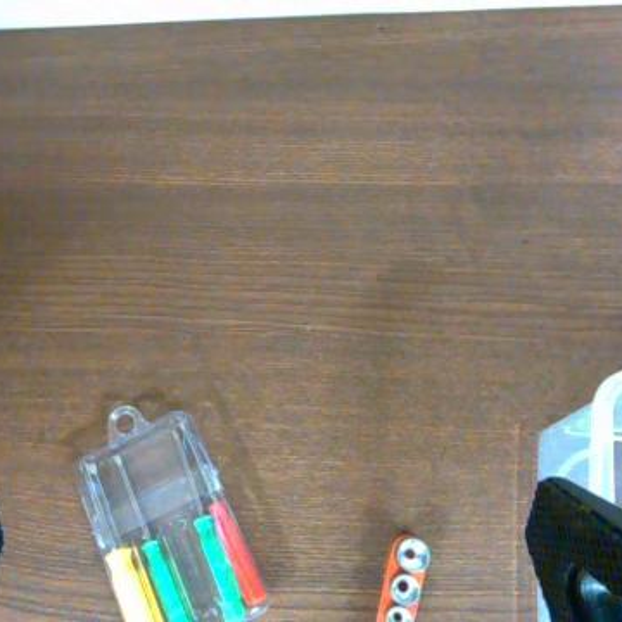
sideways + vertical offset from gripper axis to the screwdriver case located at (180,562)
0.046 meters left and 0.178 meters down
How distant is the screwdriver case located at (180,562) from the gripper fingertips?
0.230 meters
